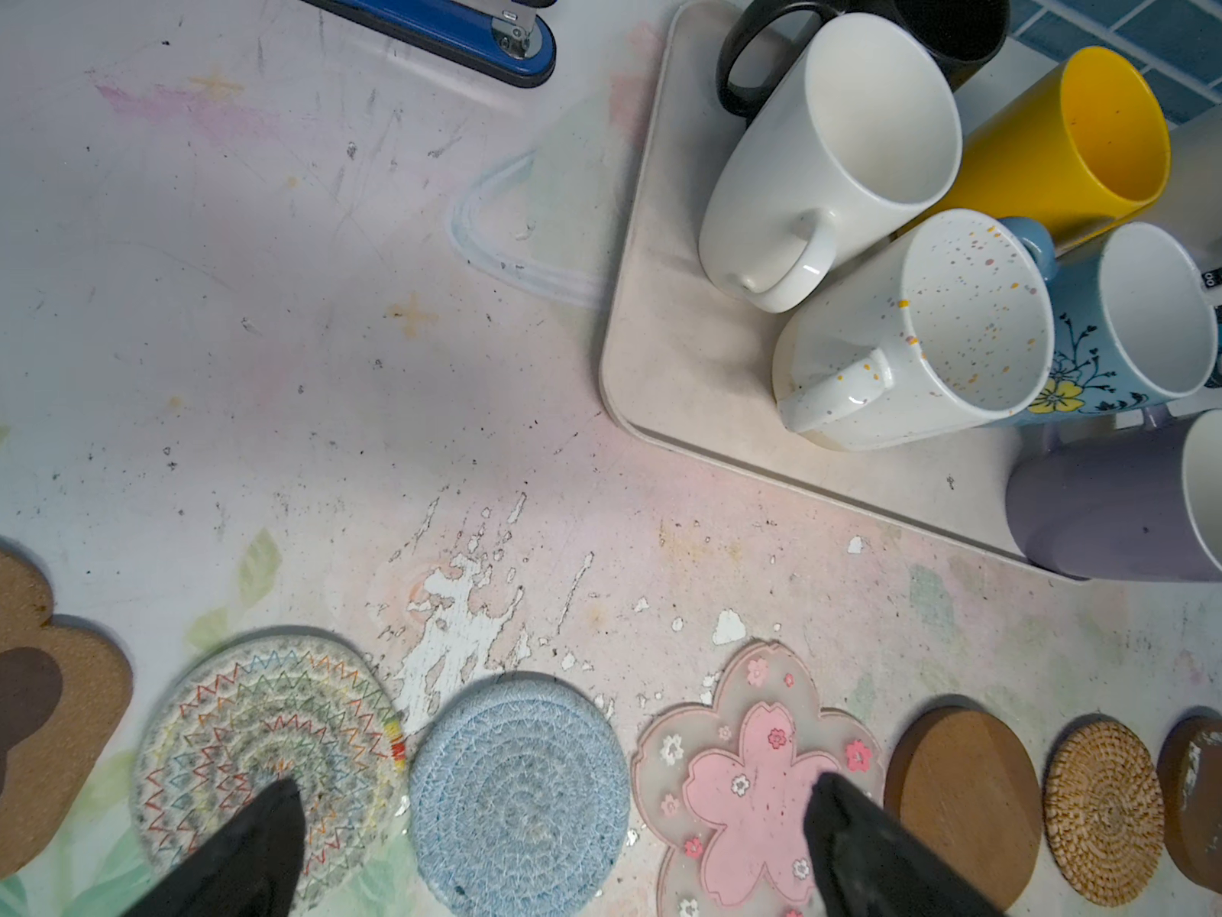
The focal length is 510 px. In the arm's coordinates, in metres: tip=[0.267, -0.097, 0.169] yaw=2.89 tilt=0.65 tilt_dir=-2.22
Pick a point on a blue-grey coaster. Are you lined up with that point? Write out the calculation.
Blue-grey coaster: at (518, 778)
Spot straight below the gripper: (454, 654)
Offset right in the picture ~ 0.031 m
Offset up in the picture ~ -0.054 m
Picture right, in the arm's axes = (cos(yaw), sin(yaw)) = (cos(2.89), sin(2.89)) = (-0.969, 0.249)
Picture up, in the arm's axes = (-sin(yaw), cos(yaw)) = (-0.249, -0.969)
Move = offset right * picture right + offset up * picture up = 0.031 * (-0.969, 0.249) + (-0.054) * (-0.249, -0.969) = (-0.017, 0.060) m
Goal = tip + move = (0.267, -0.097) + (-0.017, 0.060) = (0.250, -0.037) m
Distance to move = sqrt((-0.017)**2 + 0.060**2) = 0.062 m
Lined up (within 0.02 m)? 0.062 >= 0.02, so no
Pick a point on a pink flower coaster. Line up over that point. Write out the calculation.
Pink flower coaster: at (727, 766)
Spot straight below the gripper: (454, 654)
Offset right in the picture ~ 0.147 m
Offset up in the picture ~ -0.061 m
Picture right, in the arm's axes = (cos(yaw), sin(yaw)) = (cos(2.89), sin(2.89)) = (-0.969, 0.249)
Picture up, in the arm's axes = (-sin(yaw), cos(yaw)) = (-0.249, -0.969)
Move = offset right * picture right + offset up * picture up = 0.147 * (-0.969, 0.249) + (-0.061) * (-0.249, -0.969) = (-0.127, 0.096) m
Goal = tip + move = (0.267, -0.097) + (-0.127, 0.096) = (0.140, -0.001) m
Distance to move = sqrt((-0.127)**2 + 0.096**2) = 0.159 m
Lined up to begin with (within 0.02 m)? 0.159 >= 0.02, so no
